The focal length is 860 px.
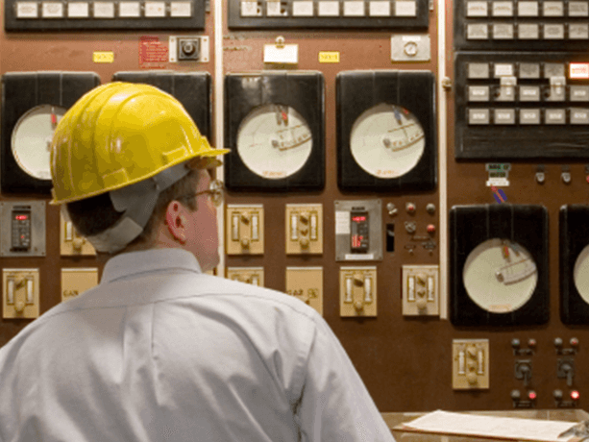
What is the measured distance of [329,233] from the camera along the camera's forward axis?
12.5ft

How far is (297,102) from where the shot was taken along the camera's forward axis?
3.76 metres

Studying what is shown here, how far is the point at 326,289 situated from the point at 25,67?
1.66 metres

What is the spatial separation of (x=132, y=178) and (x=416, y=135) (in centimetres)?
274

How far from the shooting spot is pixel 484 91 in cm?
379

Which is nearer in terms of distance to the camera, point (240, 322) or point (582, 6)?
point (240, 322)

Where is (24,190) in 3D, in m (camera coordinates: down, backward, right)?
(-0.13, -3.79, -1.18)

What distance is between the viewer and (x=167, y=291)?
1103 mm

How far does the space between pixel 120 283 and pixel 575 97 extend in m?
3.09

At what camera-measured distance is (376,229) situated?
149 inches

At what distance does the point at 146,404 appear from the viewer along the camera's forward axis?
1053mm

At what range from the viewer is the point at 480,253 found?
150 inches

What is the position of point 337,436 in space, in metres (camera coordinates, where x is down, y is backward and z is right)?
(0.26, -1.06, 0.05)

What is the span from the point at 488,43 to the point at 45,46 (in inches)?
77.2

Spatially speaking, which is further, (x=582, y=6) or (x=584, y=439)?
(x=582, y=6)

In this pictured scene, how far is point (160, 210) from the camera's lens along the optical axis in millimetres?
1224

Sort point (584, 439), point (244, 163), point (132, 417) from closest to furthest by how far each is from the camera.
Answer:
point (132, 417) → point (584, 439) → point (244, 163)

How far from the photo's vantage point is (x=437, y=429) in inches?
92.1

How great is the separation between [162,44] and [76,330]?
2.88 metres

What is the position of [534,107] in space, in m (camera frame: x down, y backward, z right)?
(-0.50, -3.80, 1.05)

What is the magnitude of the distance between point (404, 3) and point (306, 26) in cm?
44

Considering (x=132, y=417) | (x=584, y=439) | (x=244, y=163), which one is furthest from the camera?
(x=244, y=163)
